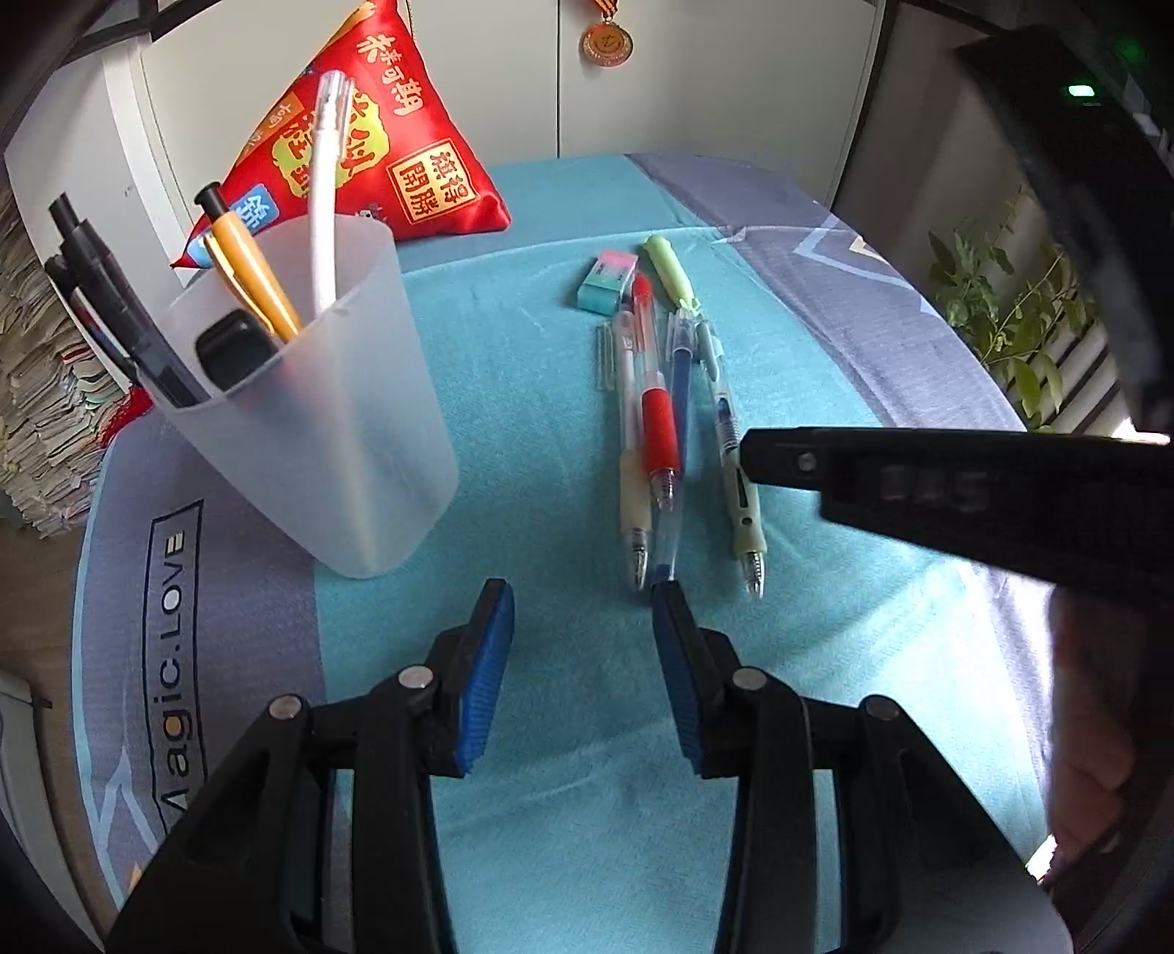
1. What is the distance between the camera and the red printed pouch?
0.176 metres
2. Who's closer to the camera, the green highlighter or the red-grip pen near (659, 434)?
The red-grip pen
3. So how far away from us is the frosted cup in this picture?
0.079 metres
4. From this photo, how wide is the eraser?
0.024 metres
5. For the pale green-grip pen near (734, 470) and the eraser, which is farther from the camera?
The eraser
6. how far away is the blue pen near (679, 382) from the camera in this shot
0.179 metres
